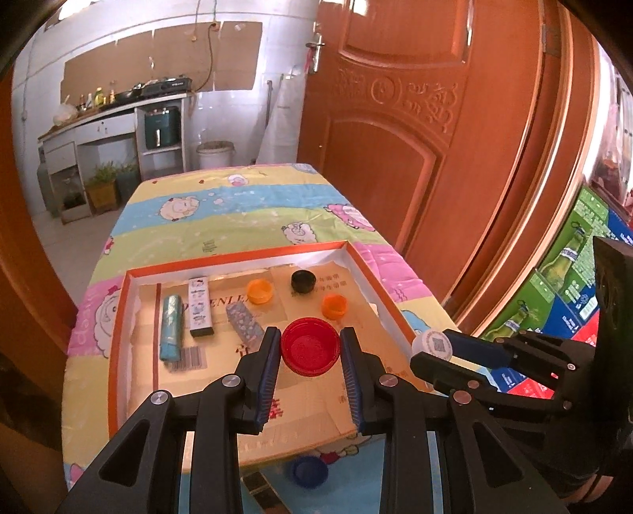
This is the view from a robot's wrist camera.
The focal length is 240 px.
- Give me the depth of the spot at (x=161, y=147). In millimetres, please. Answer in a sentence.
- Looking through the camera, the spot at (x=161, y=147) is about 1311 mm away.
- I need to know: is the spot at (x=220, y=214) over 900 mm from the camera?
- Nope
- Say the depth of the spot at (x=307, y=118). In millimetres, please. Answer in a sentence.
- The camera sees the spot at (x=307, y=118) at a depth of 895 mm.
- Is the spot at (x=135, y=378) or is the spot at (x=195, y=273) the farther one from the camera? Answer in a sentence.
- Comparing how far the spot at (x=135, y=378) and the spot at (x=195, y=273) are from the camera, the farther is the spot at (x=195, y=273).
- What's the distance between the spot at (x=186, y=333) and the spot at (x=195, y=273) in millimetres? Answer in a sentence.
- Going straight from the spot at (x=186, y=333) to the spot at (x=195, y=273) covers 83 mm.
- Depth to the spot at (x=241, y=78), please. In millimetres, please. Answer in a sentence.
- The spot at (x=241, y=78) appears at a camera distance of 1474 mm.
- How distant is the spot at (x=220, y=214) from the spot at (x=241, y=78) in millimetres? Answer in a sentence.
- The 3D distance between the spot at (x=241, y=78) and the spot at (x=220, y=214) comes to 1863 mm.
